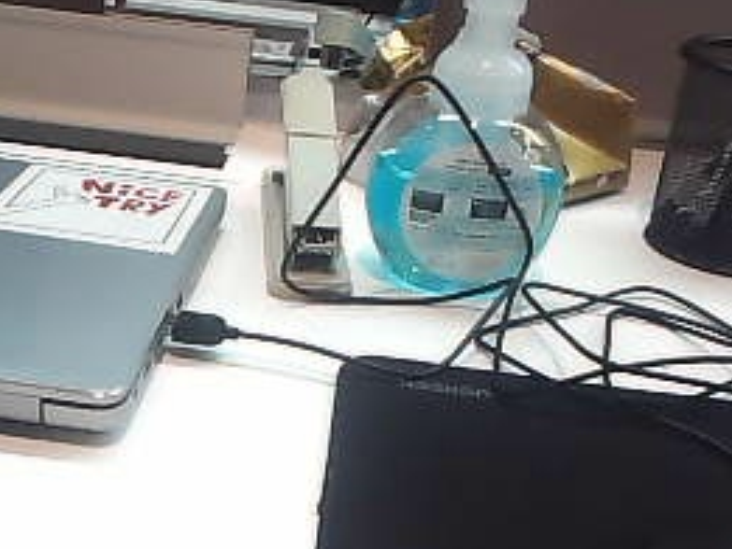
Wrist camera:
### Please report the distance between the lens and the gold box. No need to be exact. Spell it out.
Seven hundred nineteen millimetres.

